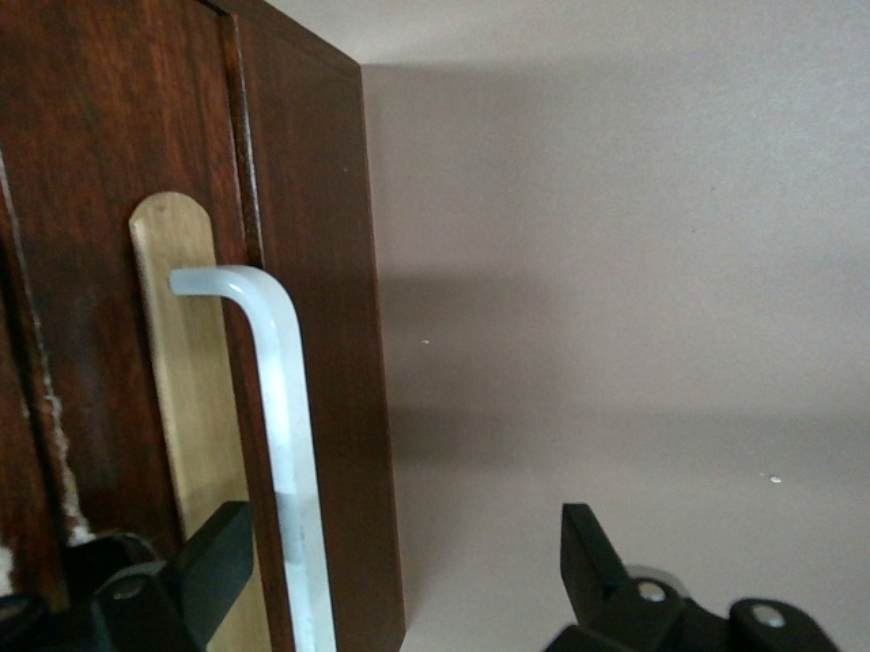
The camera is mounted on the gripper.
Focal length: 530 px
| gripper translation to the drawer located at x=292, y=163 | left: 0.047 metres / up: 0.124 metres / forward: 0.054 metres |
